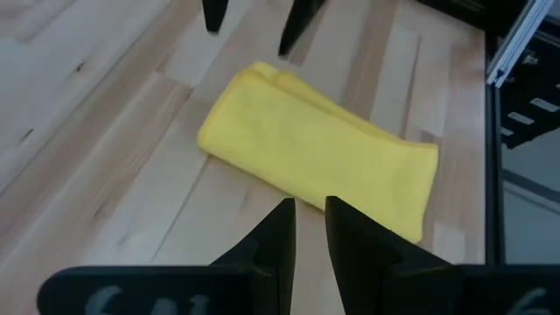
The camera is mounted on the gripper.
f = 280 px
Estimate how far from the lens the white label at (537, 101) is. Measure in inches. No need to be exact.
19 inches

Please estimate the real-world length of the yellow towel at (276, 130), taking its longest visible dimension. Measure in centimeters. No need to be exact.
20 centimeters

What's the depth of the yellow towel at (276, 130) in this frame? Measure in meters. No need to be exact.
0.25 meters

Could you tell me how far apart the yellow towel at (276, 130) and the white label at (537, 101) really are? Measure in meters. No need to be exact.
0.50 meters

